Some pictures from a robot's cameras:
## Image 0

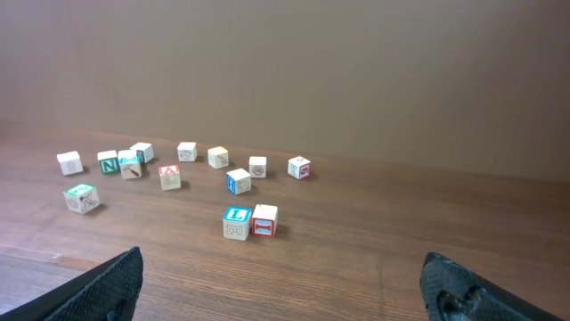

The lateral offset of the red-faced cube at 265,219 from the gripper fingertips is 2 centimeters left.
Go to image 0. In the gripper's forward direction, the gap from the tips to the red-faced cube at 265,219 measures 24 centimeters.
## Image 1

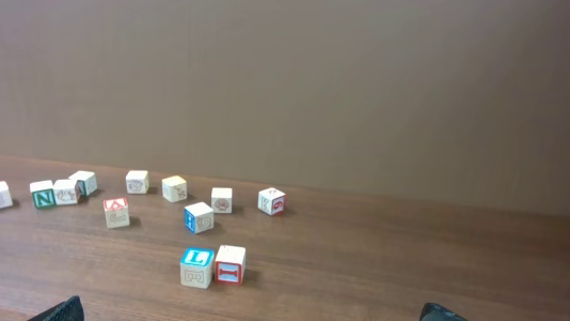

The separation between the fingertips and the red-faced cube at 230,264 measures 29 centimeters.
